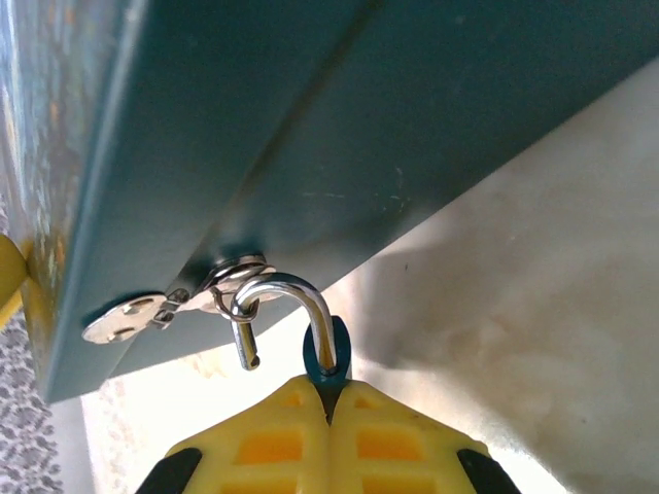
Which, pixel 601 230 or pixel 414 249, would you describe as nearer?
pixel 601 230

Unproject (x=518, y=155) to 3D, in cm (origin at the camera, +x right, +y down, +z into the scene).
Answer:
(3.8, -1.9, 8.1)

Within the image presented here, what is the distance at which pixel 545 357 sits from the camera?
0.081 m

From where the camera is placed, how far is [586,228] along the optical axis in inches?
2.87

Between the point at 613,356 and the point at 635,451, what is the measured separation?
0.017 metres

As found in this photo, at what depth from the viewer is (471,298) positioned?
9.2 centimetres

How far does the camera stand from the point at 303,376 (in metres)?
0.093

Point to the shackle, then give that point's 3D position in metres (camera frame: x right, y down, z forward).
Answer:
[300, 287], at (-0.006, 0.008, 0.085)

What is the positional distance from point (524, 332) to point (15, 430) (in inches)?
29.62

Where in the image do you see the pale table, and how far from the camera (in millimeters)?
(535,310), 81 millimeters

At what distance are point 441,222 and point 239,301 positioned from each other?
0.050m

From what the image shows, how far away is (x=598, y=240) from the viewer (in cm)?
7.1

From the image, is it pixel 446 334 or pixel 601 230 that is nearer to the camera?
pixel 601 230

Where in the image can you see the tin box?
(360, 135)

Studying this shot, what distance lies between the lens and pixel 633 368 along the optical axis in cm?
7.0

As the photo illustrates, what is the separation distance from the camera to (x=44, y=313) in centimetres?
9.1

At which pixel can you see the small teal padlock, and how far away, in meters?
(339, 355), 0.096 meters

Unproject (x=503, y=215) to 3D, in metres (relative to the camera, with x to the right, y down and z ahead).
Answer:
(0.036, -0.007, 0.084)

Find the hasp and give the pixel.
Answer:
(125, 318)

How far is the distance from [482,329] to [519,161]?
0.037 m

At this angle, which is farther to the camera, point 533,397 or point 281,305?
point 281,305

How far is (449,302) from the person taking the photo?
0.097m
